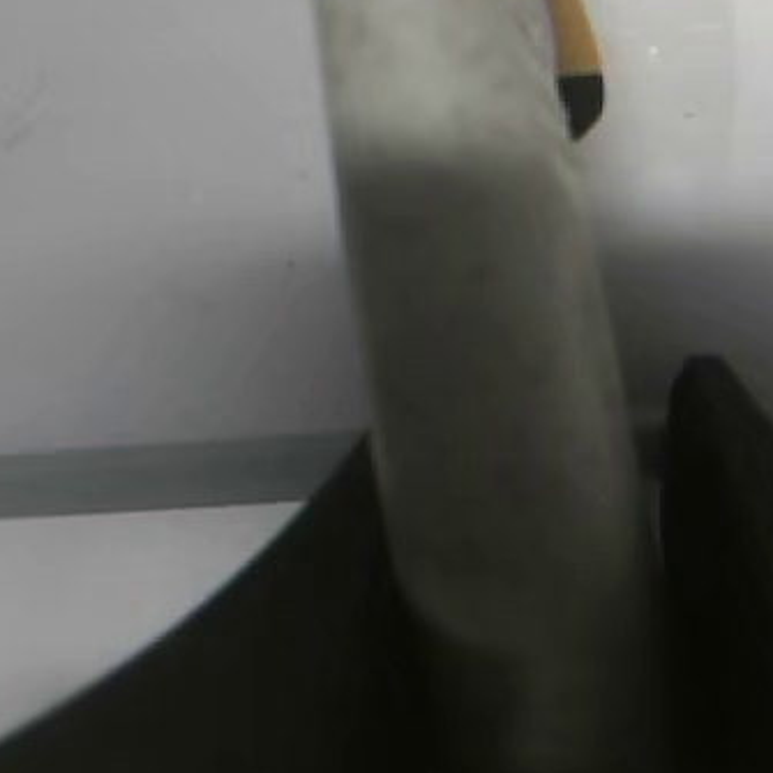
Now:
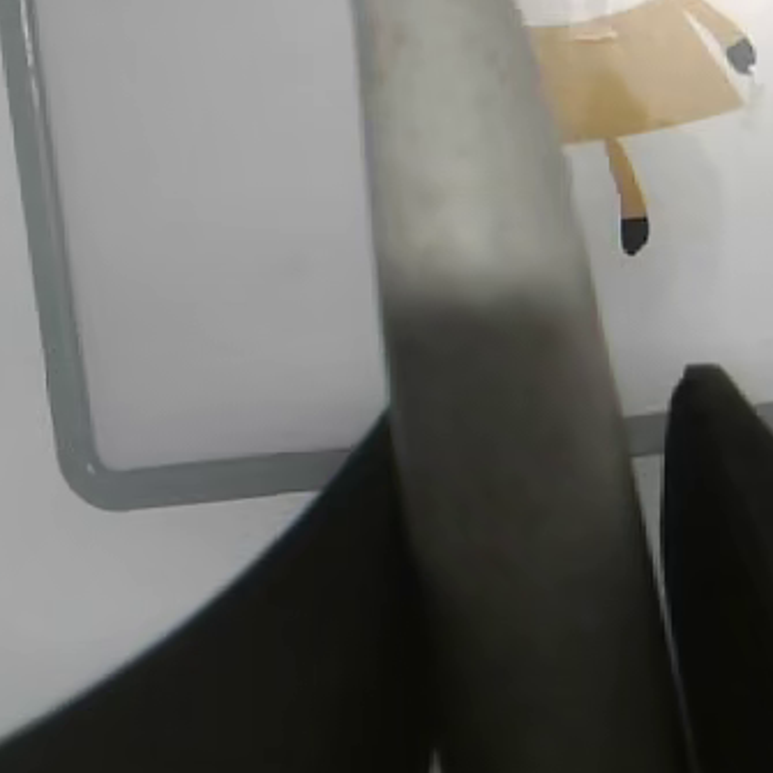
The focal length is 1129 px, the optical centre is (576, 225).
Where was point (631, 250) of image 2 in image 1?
[577, 129]
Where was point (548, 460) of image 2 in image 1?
moved
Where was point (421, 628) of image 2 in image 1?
on the gripper
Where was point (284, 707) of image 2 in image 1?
on the gripper
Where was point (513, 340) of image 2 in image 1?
moved
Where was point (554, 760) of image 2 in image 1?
moved
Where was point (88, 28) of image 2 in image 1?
out of view
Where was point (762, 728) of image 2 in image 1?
on the gripper
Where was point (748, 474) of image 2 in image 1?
on the gripper
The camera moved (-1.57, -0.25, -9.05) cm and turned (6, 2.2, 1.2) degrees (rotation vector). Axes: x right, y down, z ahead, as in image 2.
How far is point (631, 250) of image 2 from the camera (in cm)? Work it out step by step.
Match in image 1: (577, 129)
Lens distortion: small
Without the rotation = (577, 129) rotated by (-6, -2.2, -1.2) degrees = (533, 248)
Parallax in x = 533 - 631 = -98 px
Pixels from centre = 533 - 576 = -43 px
Depth = (focal length × move right - pixels from centre × move ahead) / parallax = (1129 × (-1.57) - (-43) × (-9.05)) / (-98) = (-1772.53 - 389.15) / (-98) = -2161.68 / (-98) = 22.1 cm
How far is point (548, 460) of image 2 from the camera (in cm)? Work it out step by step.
Match in image 1: it moved, so can't triangulate
Estimated depth ≈ 8.6 cm
